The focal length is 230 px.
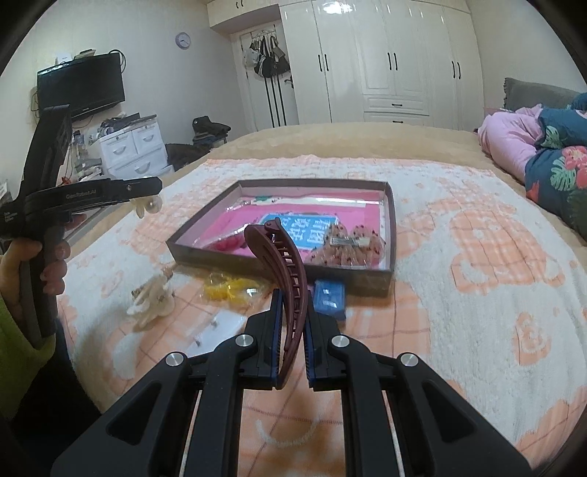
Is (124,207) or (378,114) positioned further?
(378,114)

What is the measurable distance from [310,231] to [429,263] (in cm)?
17.3

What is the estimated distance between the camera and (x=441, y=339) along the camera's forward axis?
155mm

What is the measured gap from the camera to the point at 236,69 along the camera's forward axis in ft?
8.73

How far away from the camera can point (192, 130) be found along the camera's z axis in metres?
2.17

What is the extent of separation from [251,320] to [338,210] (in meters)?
0.31

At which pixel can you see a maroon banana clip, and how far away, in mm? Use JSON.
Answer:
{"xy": [283, 268], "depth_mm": 112}

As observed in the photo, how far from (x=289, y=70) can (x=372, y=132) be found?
2342mm

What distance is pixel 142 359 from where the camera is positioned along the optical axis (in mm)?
173

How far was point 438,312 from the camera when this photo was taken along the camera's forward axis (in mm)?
179

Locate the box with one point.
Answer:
(257, 262)

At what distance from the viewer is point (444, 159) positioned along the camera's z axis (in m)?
0.60

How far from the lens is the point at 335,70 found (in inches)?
78.79

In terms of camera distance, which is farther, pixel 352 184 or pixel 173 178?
pixel 173 178

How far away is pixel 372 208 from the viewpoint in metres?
0.36

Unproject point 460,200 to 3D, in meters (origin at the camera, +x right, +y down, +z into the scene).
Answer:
(0.331, -0.081, 0.342)

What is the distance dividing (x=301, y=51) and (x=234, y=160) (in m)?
2.29

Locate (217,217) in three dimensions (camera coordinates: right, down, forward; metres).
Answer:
(-0.139, -0.046, 0.406)

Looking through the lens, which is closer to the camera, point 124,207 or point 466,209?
point 466,209
